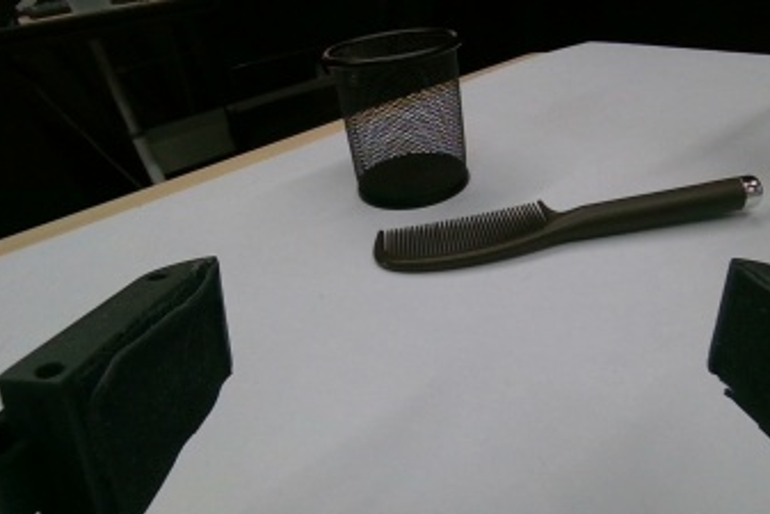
object length the cup seen at (391, 69) - 120mm
lens-to-comb seen at (462, 243) distance - 286mm
the cup seen at (391, 69) real width - 75mm
the cup seen at (391, 69) depth from viewpoint - 290mm
